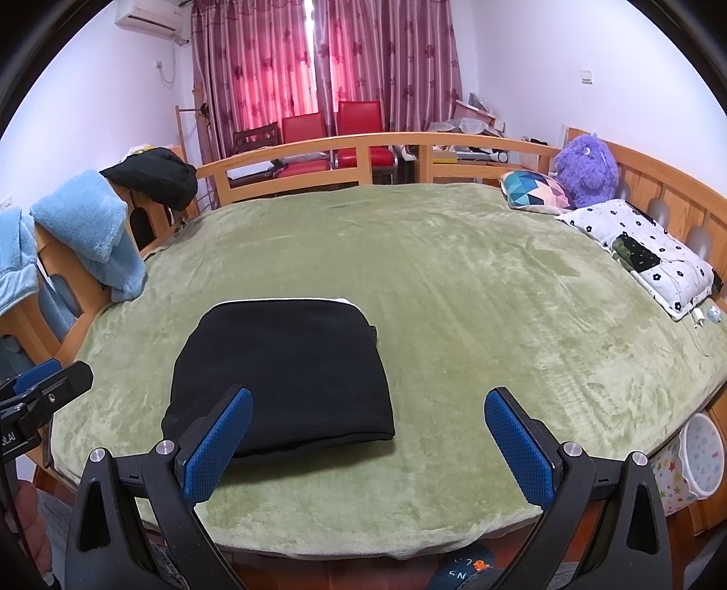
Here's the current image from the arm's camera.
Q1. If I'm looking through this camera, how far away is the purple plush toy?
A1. Roughly 839 mm.

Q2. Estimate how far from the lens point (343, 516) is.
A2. 250 mm, roughly.

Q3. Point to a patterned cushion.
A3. (536, 191)

